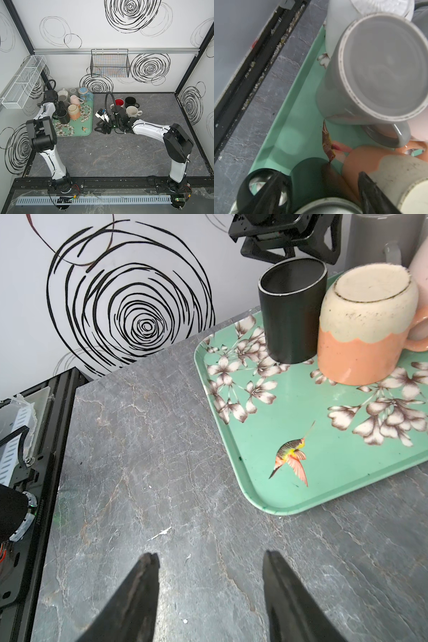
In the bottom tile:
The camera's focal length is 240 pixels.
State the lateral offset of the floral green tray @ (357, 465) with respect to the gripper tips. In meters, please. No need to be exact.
Probably 0.15 meters to the right.

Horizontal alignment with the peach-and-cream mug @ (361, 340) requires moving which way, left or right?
Right, I think.

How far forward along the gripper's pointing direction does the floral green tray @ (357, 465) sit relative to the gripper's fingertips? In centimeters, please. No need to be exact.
Approximately 14 centimeters.

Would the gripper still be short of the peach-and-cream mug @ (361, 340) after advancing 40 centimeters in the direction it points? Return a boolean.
false

